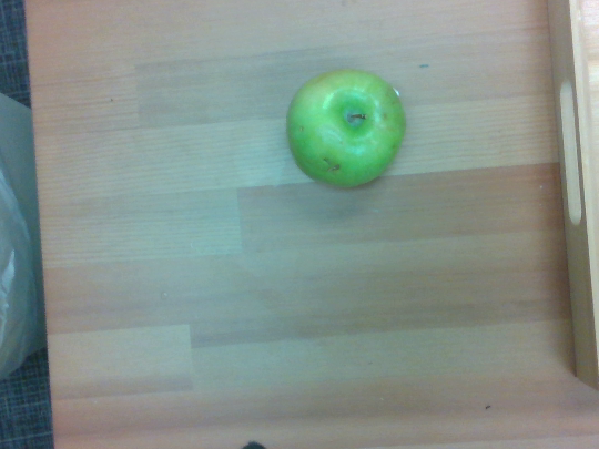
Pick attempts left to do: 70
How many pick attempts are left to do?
There are 70 pick attempts left to do.
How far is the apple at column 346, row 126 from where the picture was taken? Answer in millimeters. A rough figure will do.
Somewhere near 377 mm.
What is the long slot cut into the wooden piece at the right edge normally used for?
Gripping it by hand
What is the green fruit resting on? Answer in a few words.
A striped wooden surface
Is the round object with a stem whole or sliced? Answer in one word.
Whole
